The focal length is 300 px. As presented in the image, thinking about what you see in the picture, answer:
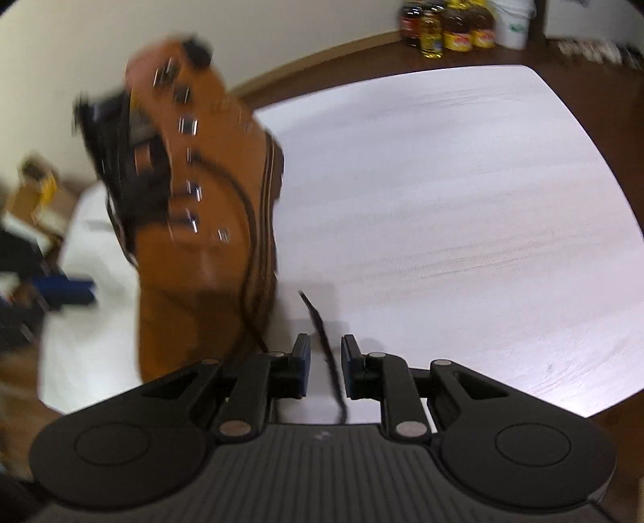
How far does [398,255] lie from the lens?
0.729ft

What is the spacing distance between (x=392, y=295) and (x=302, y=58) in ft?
5.68

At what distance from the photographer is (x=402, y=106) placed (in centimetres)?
28.3

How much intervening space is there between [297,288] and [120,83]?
1833 millimetres

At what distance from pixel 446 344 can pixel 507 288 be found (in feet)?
0.20

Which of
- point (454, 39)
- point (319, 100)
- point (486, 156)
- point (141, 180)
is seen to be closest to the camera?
point (141, 180)

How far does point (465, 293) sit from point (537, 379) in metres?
0.08

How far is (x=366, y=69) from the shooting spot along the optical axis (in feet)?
4.34

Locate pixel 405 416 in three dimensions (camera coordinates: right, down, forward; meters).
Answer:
(0.018, 0.031, 0.060)

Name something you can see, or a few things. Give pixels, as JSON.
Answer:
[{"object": "boot", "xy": [201, 241]}]

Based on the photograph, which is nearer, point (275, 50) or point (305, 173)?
point (305, 173)

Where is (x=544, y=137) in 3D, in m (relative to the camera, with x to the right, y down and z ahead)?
(0.221, -0.140, 0.221)

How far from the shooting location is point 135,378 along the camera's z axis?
256 mm

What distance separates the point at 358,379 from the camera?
9.0 cm

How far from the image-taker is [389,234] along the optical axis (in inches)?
9.10

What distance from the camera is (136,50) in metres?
1.01

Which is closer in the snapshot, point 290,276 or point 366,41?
point 290,276

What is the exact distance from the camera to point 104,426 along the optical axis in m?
0.05
